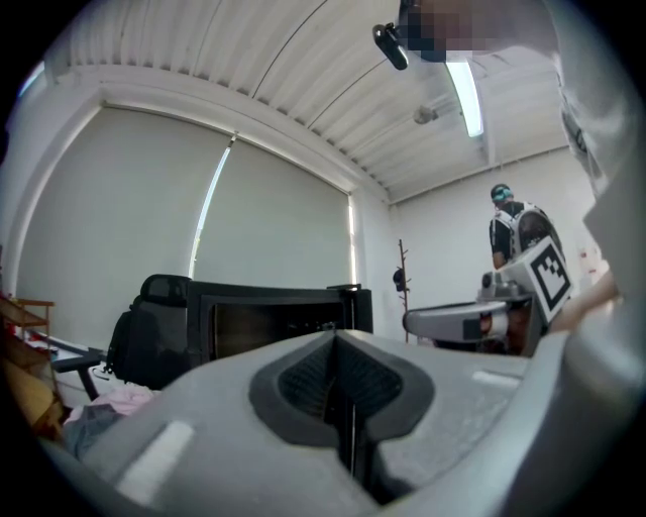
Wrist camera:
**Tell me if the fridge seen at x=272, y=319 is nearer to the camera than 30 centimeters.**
no

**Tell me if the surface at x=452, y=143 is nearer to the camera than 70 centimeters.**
no

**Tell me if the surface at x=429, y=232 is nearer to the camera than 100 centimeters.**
no

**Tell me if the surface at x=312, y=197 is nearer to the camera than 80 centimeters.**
no

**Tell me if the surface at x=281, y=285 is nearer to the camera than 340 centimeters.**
yes

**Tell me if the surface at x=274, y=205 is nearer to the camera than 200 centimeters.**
yes

